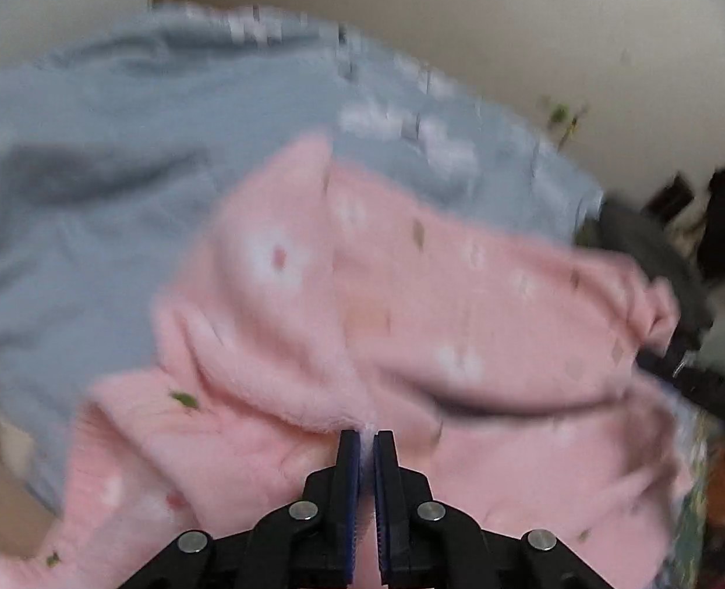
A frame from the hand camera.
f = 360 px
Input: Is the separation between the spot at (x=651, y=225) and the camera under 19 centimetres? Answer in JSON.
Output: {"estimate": false}
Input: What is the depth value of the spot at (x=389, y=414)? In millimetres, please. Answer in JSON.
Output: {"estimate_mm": 160}
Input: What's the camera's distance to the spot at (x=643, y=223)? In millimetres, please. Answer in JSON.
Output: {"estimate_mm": 412}
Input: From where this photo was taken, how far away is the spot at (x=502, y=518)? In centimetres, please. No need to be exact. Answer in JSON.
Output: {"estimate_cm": 15}
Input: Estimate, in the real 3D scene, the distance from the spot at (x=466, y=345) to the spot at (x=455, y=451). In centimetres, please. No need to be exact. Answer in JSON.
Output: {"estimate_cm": 7}
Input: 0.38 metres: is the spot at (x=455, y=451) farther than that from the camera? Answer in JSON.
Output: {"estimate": false}
